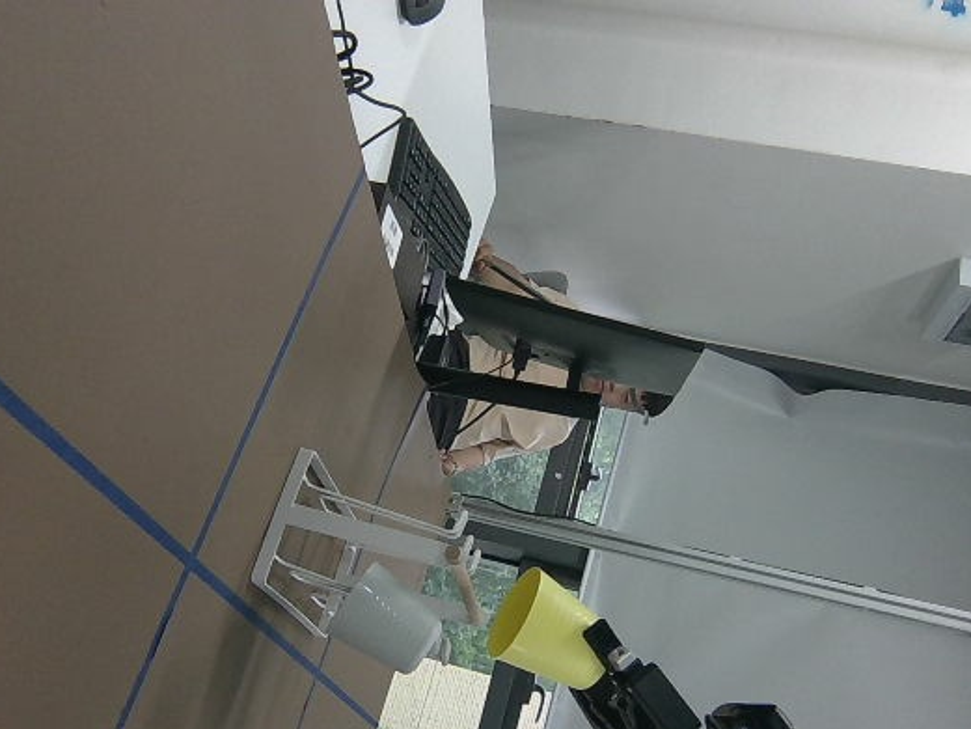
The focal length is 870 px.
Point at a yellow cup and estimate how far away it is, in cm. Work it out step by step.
Pixel: (541, 619)
Opposite edges: (537, 673), (569, 593)
Span in the image = √((569 − 537)² + (673 − 593)²) = 86 px
Real span ≈ 7.2 cm
Distance from the camera = focal length × real span ÷ span in the image = 870 × 7.2 ÷ 86 = 72.8 cm
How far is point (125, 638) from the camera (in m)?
0.57
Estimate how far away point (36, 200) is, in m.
0.41
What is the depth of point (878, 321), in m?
2.74
